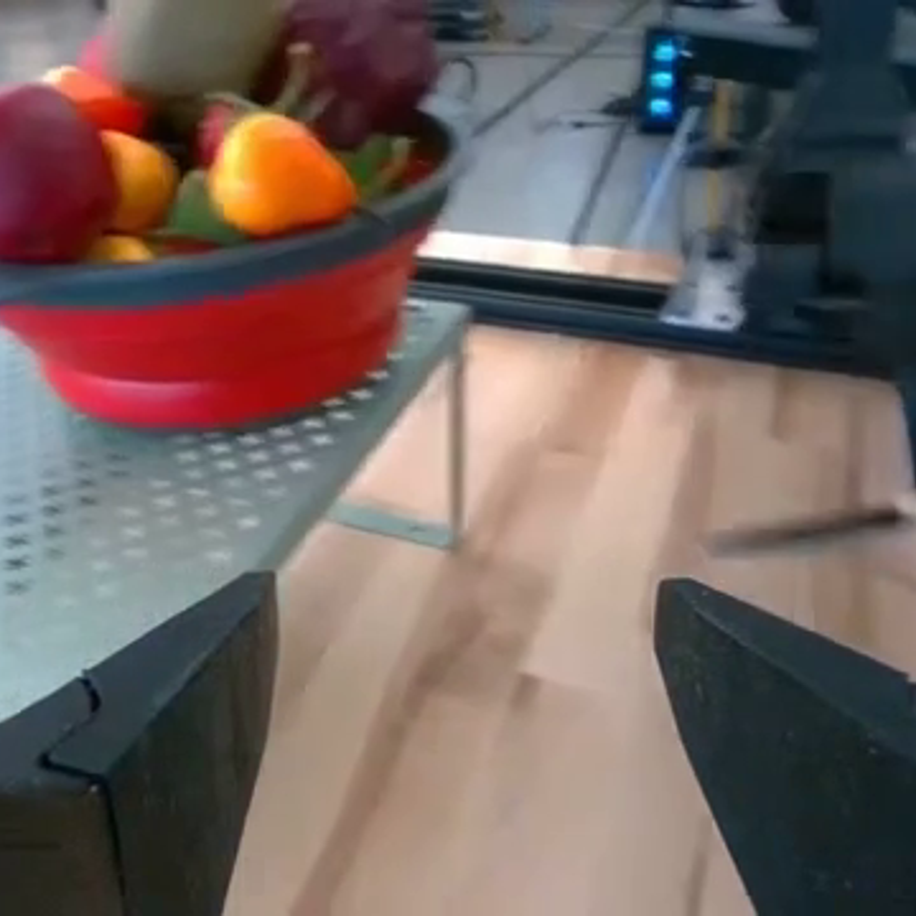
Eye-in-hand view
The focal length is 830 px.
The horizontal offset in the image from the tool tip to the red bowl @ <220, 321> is 2.4 inches to the left.
